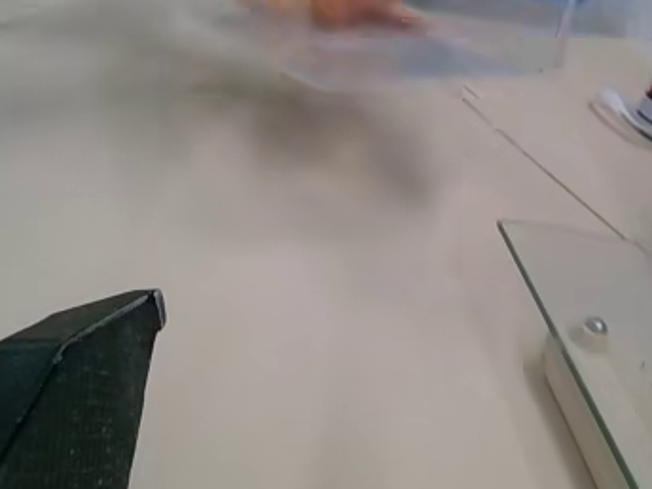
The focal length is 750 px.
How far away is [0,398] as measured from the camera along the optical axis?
6.9cm

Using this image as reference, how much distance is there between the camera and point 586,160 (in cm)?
51.4

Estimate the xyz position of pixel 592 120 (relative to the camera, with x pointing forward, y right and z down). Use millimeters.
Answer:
(597, 218, -102)

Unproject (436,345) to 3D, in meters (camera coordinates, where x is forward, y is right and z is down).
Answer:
(0.296, 0.045, 0.040)

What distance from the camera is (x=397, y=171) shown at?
1.399ft

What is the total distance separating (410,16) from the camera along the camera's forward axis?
1.052ft

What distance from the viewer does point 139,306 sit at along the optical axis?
3.78 inches

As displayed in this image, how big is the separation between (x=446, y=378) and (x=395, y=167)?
17.8cm

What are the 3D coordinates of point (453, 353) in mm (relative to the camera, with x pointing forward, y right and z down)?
(293, 51, 43)

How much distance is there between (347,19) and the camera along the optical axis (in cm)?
31.7

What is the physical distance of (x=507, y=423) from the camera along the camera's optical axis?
26.4cm

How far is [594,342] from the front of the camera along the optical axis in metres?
0.280

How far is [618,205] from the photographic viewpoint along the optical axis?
1.492 ft

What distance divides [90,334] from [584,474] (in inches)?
8.38

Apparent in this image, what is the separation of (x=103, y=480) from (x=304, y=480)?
0.155m
